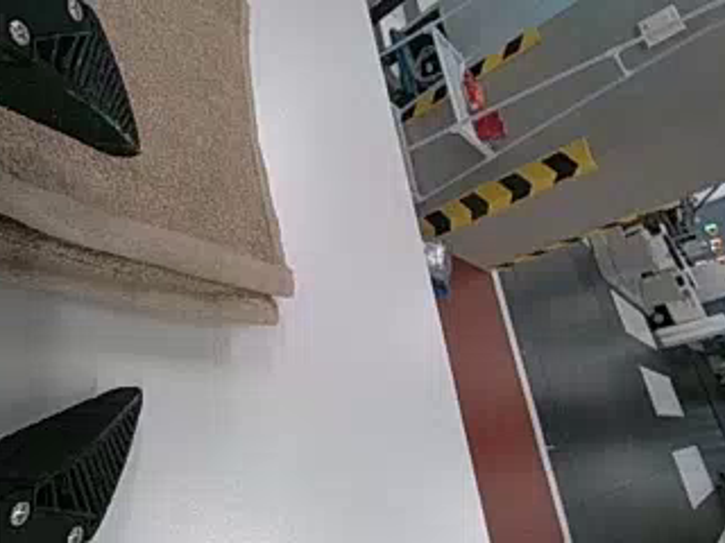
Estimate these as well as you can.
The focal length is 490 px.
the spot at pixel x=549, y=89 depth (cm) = 208.4
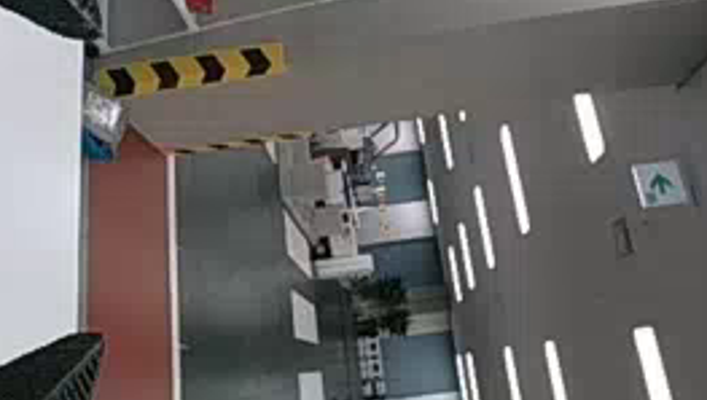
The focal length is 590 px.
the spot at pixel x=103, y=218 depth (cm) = 242.4
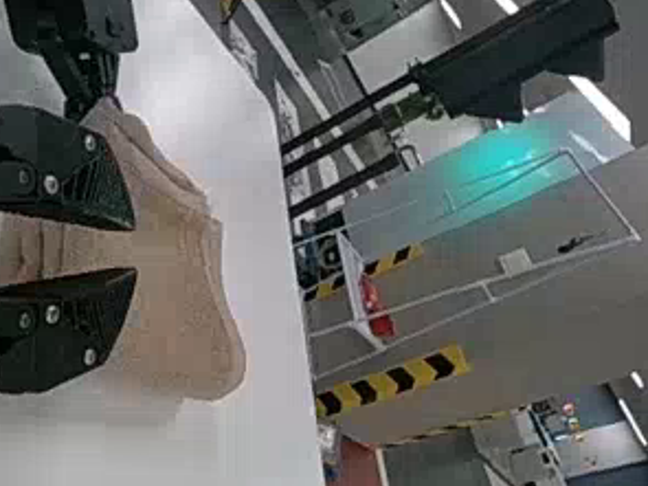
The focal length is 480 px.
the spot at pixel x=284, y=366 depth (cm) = 55.1
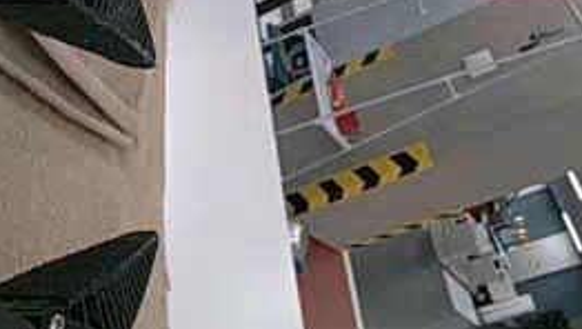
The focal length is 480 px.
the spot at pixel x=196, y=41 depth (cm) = 48.7
